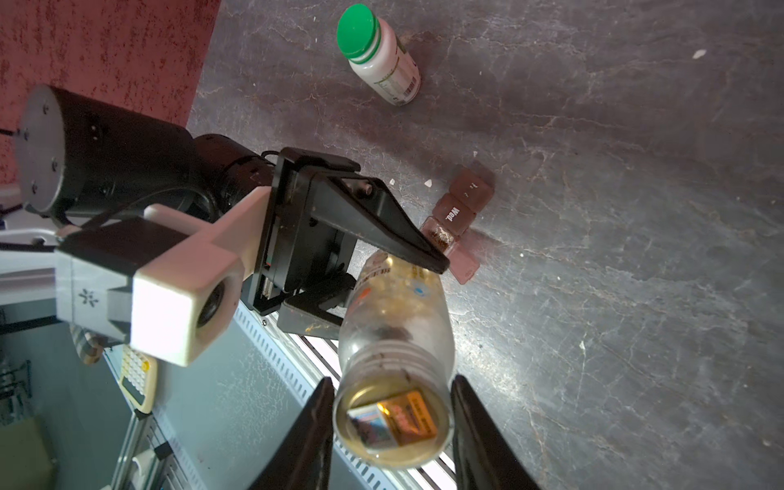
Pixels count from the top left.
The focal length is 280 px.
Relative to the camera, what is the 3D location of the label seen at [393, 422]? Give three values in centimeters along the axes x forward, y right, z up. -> (8.2, 0.2, -5.2)
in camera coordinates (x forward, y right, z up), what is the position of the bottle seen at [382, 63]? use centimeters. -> (26.0, -0.5, 15.4)
